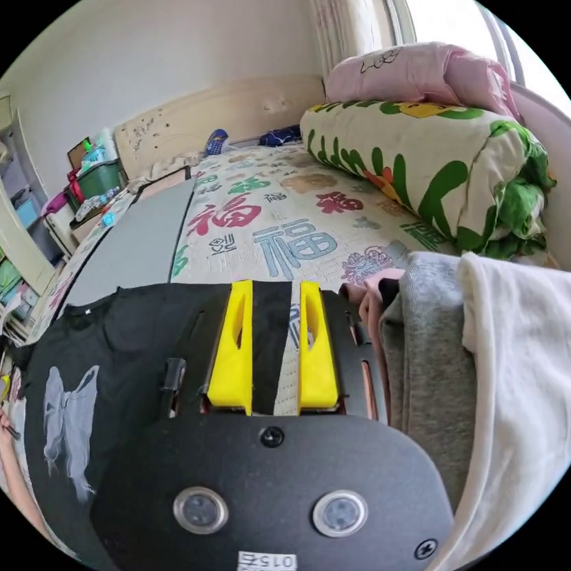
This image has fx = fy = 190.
what depth is the black short sleeve near (122, 324) at
Measure in cm.
Answer:
30 centimeters.
I'm trying to figure out how much farther back the point at (131, 204) is than the point at (412, 172). Any idea in cm?
Answer:
66 centimeters.
Determine whether the point at (241, 123) is located at a distance greater than 300 centimeters from the camera. (yes/no)
Answer:
No.
Estimate, in the real 3D scene, the distance from the black short sleeve near (122, 324) to the point at (412, 172). Measure in cm.
Answer:
72 centimeters.
